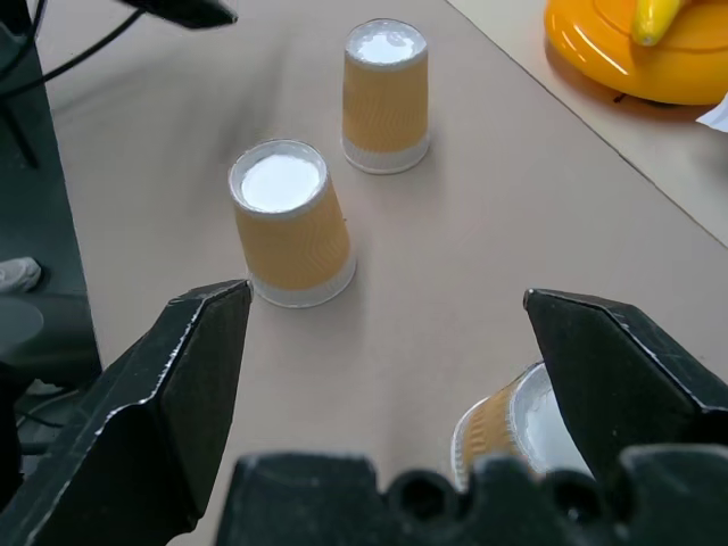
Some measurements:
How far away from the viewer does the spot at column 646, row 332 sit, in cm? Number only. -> 7
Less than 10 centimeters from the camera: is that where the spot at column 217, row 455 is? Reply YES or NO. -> YES
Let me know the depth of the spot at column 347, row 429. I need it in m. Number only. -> 0.25
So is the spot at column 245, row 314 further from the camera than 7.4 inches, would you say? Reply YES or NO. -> NO
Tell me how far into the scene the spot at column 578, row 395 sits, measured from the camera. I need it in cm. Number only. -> 8
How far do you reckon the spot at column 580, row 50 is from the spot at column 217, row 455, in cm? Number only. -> 41
